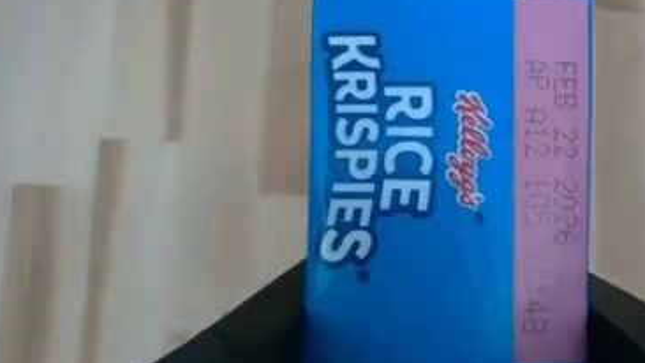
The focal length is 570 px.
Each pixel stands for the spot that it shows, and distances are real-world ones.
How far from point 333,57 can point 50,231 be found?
0.274 m

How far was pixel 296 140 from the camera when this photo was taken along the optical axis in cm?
31.5

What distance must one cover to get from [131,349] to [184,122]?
0.123m

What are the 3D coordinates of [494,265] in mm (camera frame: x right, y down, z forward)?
(25, 12, 80)

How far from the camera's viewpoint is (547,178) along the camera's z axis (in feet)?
0.264

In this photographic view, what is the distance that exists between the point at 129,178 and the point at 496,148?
0.876ft

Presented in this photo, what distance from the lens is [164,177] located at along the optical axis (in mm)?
315

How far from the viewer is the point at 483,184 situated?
0.081 metres

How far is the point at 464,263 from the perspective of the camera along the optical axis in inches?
3.14

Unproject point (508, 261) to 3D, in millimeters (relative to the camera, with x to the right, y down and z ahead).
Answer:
(27, 12, 80)

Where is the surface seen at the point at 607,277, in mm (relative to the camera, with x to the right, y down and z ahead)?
(156, 53, 296)

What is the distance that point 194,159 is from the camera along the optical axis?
31.5 centimetres

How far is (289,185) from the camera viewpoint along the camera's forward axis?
0.311 metres

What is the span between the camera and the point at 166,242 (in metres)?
0.310

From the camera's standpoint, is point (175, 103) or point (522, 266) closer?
point (522, 266)

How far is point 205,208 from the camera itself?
31.2 cm

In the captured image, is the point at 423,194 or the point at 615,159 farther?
the point at 615,159

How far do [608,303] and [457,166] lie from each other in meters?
0.030

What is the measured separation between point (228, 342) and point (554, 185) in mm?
50

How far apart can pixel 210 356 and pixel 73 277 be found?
0.889 feet

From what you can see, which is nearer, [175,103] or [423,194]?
[423,194]
